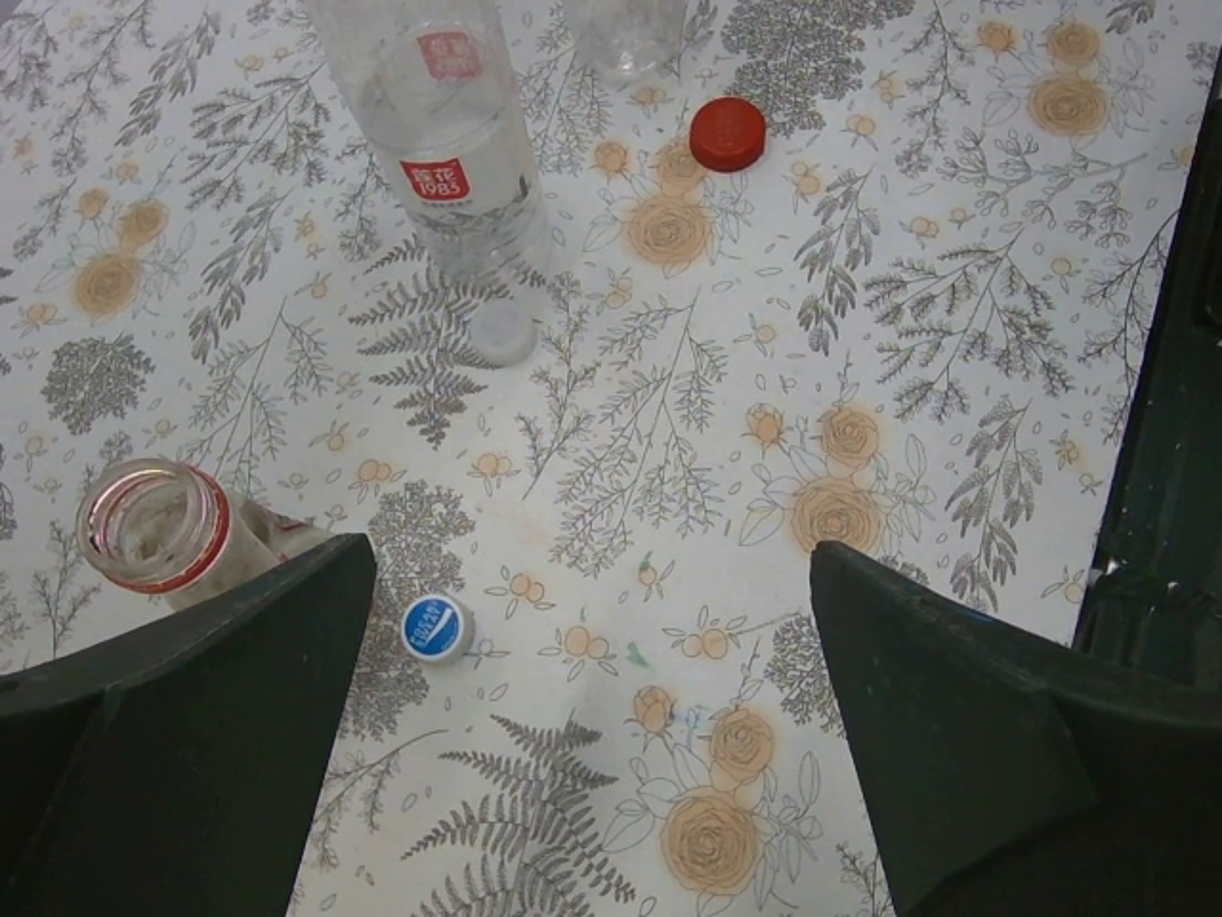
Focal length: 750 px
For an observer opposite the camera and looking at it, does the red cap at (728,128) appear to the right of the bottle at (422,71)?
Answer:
no
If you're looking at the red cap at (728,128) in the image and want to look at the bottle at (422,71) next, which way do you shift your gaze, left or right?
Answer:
left
